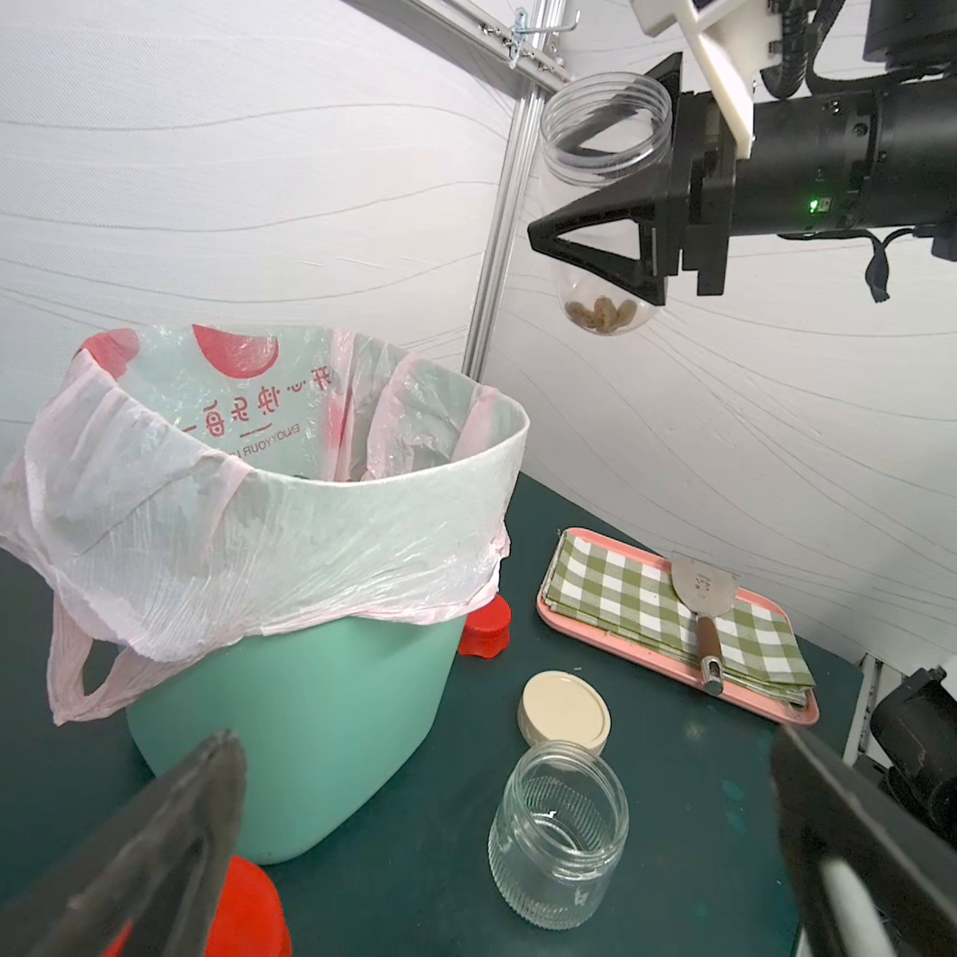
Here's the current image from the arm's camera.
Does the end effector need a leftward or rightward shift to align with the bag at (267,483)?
left

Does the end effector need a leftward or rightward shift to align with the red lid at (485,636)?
left

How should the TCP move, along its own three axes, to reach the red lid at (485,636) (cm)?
left by 1.9; down by 27.6; forward by 31.9

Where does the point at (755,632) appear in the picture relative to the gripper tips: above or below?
above

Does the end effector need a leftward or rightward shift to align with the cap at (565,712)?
right

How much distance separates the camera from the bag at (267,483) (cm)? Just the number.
20.7

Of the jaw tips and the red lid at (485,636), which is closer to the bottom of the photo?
the jaw tips

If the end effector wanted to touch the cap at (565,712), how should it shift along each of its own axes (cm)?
right by 5.1; down by 30.0; forward by 25.8

